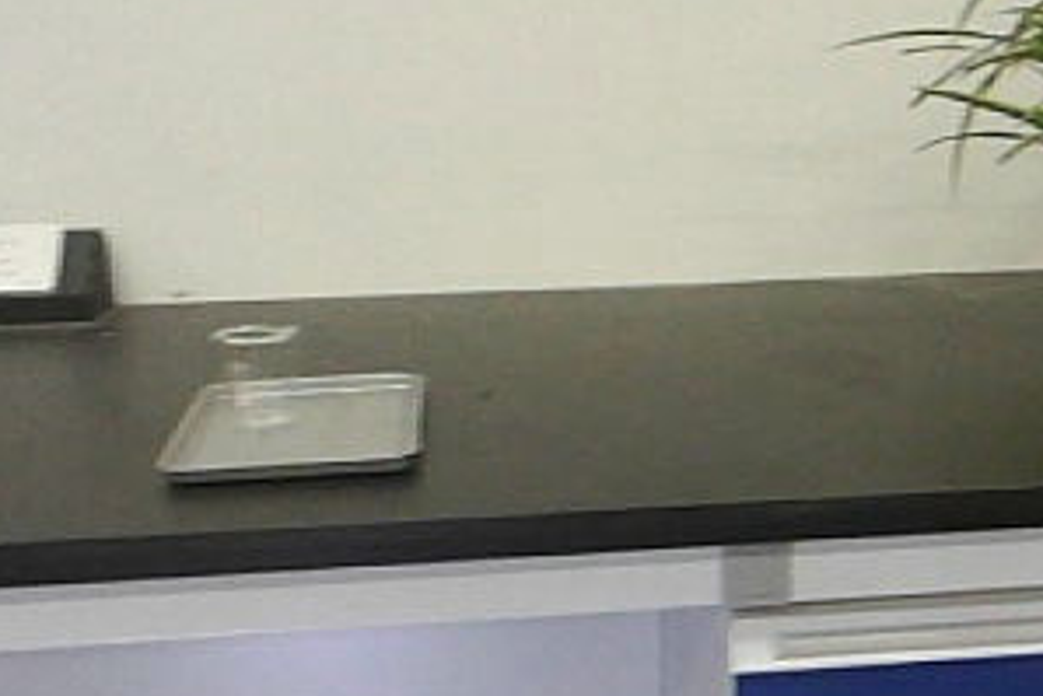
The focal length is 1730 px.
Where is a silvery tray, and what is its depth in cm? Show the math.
Pixel: (271, 428)
Edge pixels: (174, 435), (422, 418)
Size in the image = √((422 − 174)² + (435 − 418)²) = 249 px
Real size ≈ 15.0 cm
Depth = focal length × real size ÷ size in the image = 1730 × 15.0 ÷ 249 = 104.2 cm
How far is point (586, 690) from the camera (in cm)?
136.4
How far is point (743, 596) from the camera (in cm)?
97.8
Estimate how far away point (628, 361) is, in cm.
129.7
